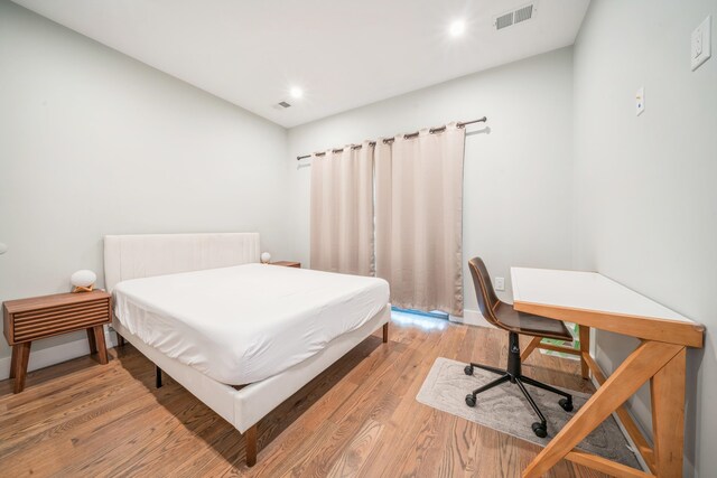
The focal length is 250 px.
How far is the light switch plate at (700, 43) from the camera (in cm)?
87.5
